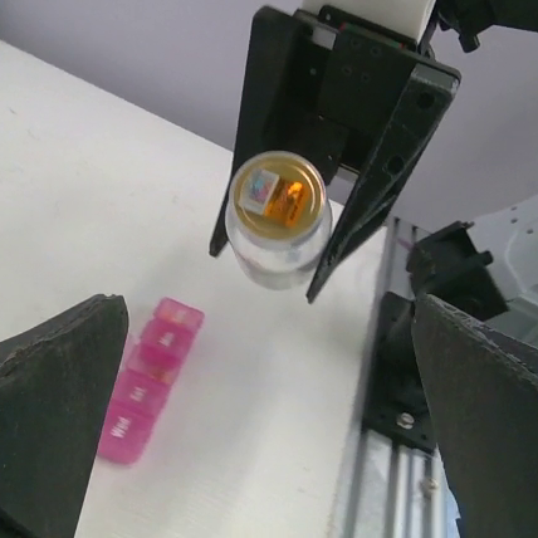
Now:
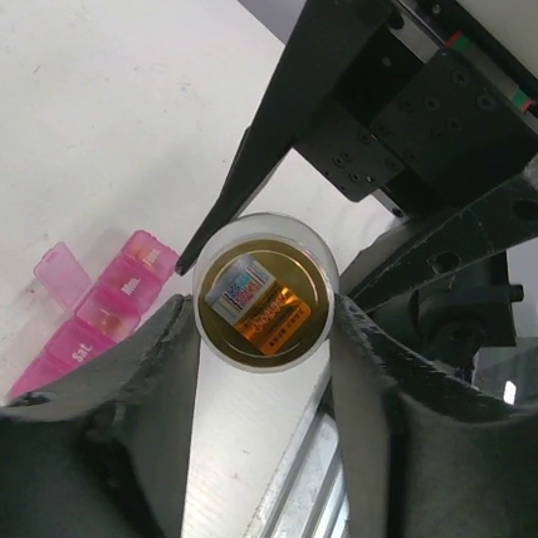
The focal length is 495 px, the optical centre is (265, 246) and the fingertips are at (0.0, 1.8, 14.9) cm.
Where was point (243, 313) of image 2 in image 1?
[266, 204]
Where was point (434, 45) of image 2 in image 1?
[333, 34]
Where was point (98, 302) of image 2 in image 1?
[143, 354]
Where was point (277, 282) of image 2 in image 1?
[281, 177]
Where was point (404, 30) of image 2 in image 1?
[314, 35]
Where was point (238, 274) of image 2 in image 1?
[255, 181]
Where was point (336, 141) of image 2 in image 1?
[301, 139]
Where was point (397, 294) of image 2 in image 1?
[373, 204]
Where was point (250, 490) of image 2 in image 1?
[318, 501]
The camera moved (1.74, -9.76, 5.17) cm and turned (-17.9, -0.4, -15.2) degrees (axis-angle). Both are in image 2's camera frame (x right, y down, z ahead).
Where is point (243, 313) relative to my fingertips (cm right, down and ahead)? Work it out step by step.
In image 1: (266, 204)
Lens distortion: small
With the camera's turn undone = (266, 204) rotated by (17.9, 0.4, 15.2) degrees = (303, 43)
Shift in y = 43 − 313 = -270 px
Pixels from centre = 43 − 246 = -203 px
Depth = (focal length × move down − pixels from centre × move ahead) ÷ shift = (495 × (-9.76) − (-203) × 5.17) ÷ (-270) = (-4831.2 − (-1049.51)) ÷ (-270) = -3781.69 ÷ (-270) = 14.0 cm
Right of the camera = (x − centre x) × depth ÷ focal length = (243 − 265) × 14.0 ÷ 495 = -0.6 cm
Down from the camera = (y − centre y) × depth ÷ focal length = (313 − 246) × 14.0 ÷ 495 = 1.9 cm
From the fingertips = (right, down, depth) − fingertips = (-0.6, 1.9, 14.0) − (0.0, 1.8, 14.9) = (-0.6, 0.1, -0.9) cm
Would closing now pinch that exact spot? yes
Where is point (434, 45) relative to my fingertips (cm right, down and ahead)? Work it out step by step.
In image 1: (333, 34)
Lens distortion: small
With the camera's turn undone = (333, 34) rotated by (17.9, 0.4, 15.2) degrees = (439, -150)
Shift in y = -150 − 45 = -195 px
Pixels from centre = -150 − 246 = -396 px
Depth = (focal length × move down − pixels from centre × move ahead) ÷ shift = (495 × (-9.76) − (-396) × 5.17) ÷ (-195) = (-4831.2 − (-2047.32)) ÷ (-195) = -2783.88 ÷ (-195) = 14.3 cm
Right of the camera = (x − centre x) × depth ÷ focal length = (434 − 265) × 14.3 ÷ 495 = 4.9 cm
Down from the camera = (y − centre y) × depth ÷ focal length = (45 − 246) × 14.3 ÷ 495 = -5.8 cm
From the fingertips = (right, down, depth) − fingertips = (4.9, -5.8, 14.3) − (0.0, 1.8, 14.9) = (4.9, -7.6, -0.6) cm
Would closing now pinch that exact spot? no
